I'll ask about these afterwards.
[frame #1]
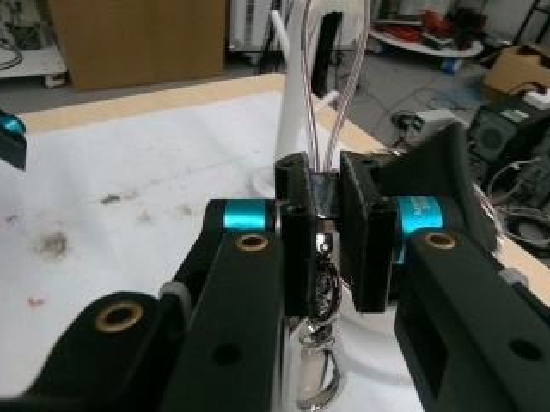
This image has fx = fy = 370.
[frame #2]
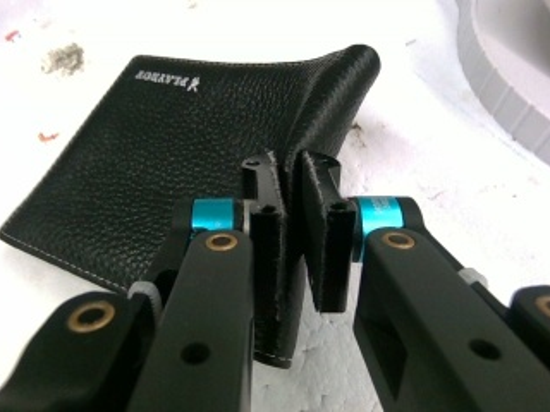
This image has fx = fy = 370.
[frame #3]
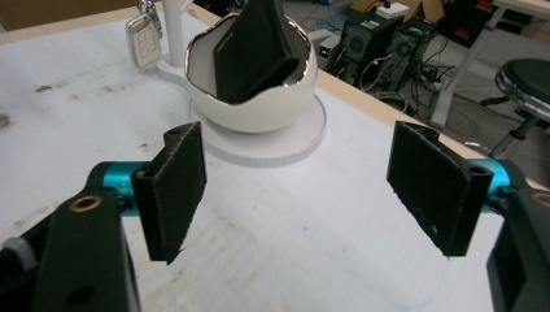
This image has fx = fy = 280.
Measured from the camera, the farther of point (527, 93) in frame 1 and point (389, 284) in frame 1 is point (527, 93) in frame 1.
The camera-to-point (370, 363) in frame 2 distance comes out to 0.08 m.
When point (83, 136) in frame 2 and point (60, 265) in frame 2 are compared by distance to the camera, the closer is point (60, 265) in frame 2.
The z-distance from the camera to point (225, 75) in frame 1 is 2.05 m.
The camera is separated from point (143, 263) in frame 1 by 0.31 m.
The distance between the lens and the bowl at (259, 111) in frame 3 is 0.25 m.
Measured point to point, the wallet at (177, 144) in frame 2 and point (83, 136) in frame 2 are 0.04 m apart.
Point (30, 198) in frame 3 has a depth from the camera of 0.24 m.
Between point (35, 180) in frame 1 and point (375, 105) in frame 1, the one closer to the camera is point (35, 180) in frame 1.
